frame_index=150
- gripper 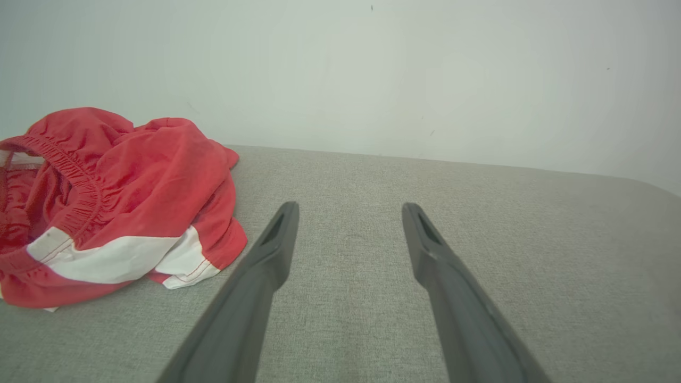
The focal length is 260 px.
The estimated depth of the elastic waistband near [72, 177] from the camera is 24.1 cm.
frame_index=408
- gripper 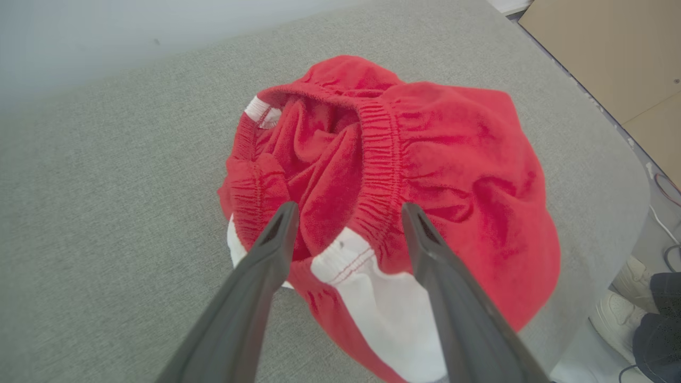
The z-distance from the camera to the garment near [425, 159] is 13.7 cm.
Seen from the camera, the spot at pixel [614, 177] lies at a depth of 32.9 cm.
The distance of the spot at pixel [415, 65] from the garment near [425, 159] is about 23.2 cm.
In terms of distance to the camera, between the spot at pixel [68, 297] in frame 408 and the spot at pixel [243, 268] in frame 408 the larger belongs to the spot at pixel [68, 297] in frame 408.
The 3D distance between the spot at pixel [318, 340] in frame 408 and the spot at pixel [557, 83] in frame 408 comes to 47.8 cm.
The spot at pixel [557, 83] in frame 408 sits 37.4 cm from the camera.
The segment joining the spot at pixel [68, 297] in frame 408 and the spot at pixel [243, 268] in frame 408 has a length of 18.5 cm.
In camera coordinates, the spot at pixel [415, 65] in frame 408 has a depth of 31.3 cm.
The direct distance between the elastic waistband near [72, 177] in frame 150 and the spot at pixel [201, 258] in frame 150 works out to 16.4 cm.
